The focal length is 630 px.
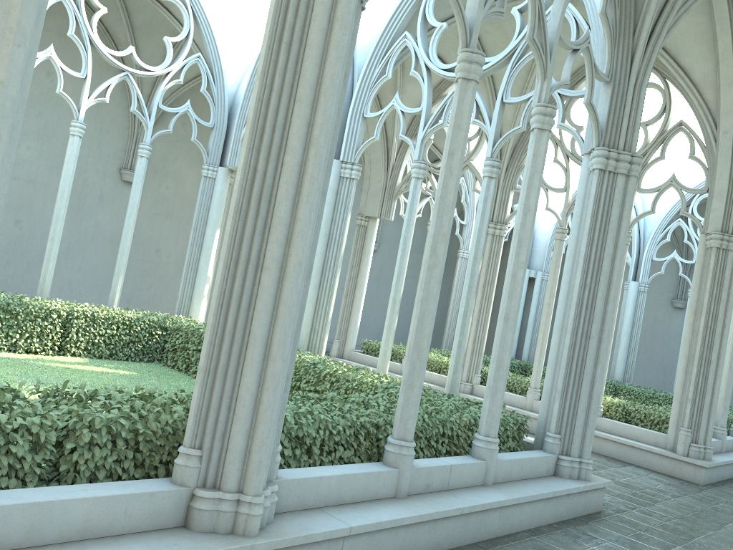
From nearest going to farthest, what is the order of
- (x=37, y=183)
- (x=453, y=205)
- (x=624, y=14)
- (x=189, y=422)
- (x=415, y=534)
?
(x=189, y=422), (x=415, y=534), (x=453, y=205), (x=624, y=14), (x=37, y=183)

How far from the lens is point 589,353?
280 inches

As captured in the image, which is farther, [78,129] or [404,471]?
[78,129]

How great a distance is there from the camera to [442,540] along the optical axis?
5083 millimetres

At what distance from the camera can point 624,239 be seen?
23.6ft

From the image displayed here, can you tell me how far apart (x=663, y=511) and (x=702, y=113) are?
674cm

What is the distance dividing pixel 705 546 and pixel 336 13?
639 cm

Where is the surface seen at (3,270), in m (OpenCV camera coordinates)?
(-8.23, -0.11, 14.39)

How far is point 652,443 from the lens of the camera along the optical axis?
10904 millimetres

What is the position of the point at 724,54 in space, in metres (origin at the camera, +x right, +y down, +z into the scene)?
(5.72, -3.52, 10.15)

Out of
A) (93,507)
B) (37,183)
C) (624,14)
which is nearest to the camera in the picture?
(93,507)

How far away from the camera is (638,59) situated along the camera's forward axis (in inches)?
286

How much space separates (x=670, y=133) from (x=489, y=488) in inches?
337

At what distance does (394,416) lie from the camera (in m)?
5.66

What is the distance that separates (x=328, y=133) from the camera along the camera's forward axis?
3910 millimetres

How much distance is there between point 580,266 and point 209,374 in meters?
4.80

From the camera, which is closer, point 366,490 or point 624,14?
point 366,490

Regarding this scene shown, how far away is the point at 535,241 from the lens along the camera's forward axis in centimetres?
2284

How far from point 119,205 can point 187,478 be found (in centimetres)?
1379

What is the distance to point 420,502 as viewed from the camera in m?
5.07

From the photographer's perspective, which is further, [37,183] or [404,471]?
[37,183]

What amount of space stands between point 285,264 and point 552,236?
1962cm

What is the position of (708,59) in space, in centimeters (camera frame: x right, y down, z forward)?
(564, -356, 1048)
